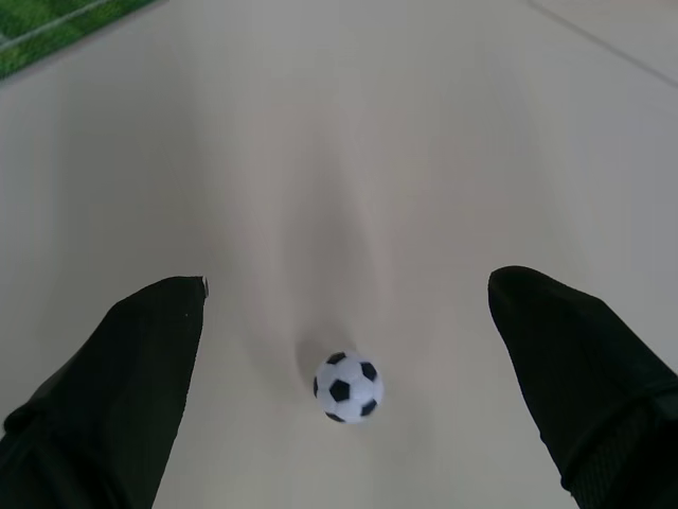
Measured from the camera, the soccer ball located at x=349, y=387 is 136mm away.
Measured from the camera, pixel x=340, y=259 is 164mm away.
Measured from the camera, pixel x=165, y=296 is 80mm away.
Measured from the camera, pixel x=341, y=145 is 189mm away.
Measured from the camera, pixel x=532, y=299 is 83mm away.
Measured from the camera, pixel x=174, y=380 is 79mm away.
